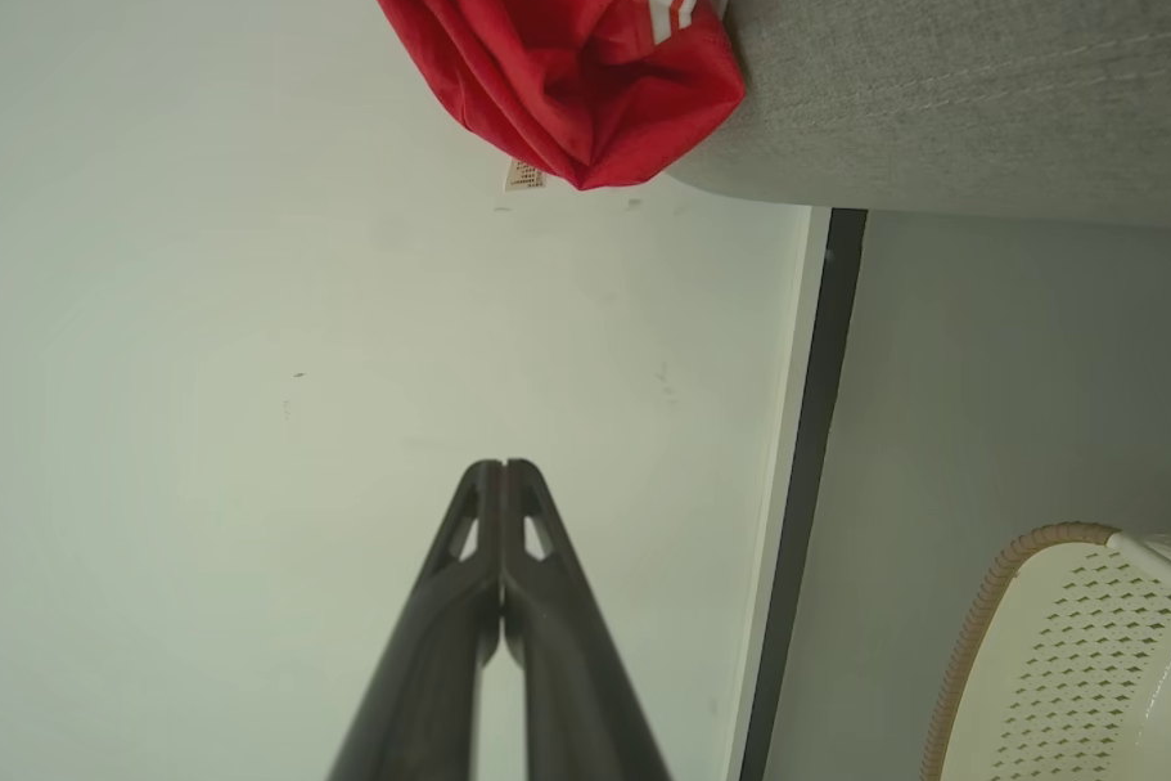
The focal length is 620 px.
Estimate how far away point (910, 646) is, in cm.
64.2
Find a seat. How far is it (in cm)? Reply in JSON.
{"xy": [1028, 93], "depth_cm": 15.4}
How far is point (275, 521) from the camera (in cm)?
70.6
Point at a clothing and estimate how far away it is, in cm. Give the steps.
Location: (566, 53)
Edge pixels: (419, 70), (738, 70)
Span in the image = 738 − 419 = 319 px
Real span ≈ 12.9 cm
Distance = focal length × real span ÷ span in the image = 620 × 12.9 ÷ 319 = 25.1 cm
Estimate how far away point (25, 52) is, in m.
0.487
